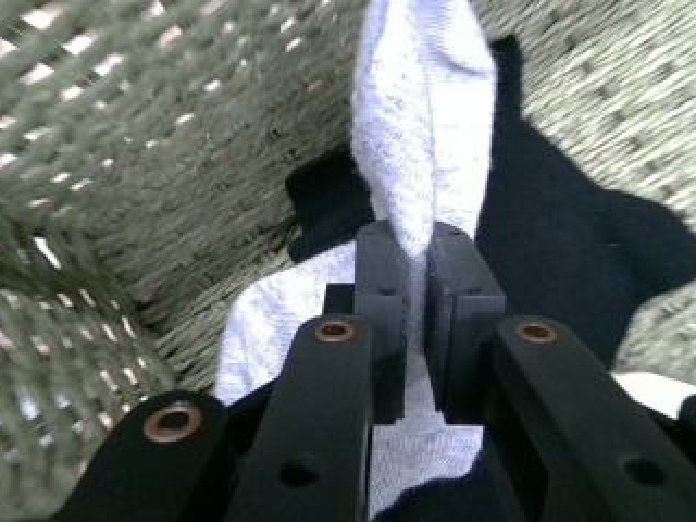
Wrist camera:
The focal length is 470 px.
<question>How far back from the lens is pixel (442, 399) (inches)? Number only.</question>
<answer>3.4</answer>
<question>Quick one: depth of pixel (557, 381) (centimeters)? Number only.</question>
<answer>6.3</answer>
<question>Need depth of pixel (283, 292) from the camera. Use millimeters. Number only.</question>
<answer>148</answer>
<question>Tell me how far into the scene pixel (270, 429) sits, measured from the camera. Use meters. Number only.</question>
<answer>0.057</answer>
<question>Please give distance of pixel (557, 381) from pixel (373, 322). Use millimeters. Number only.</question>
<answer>33</answer>
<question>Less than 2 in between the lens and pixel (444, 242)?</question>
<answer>no</answer>
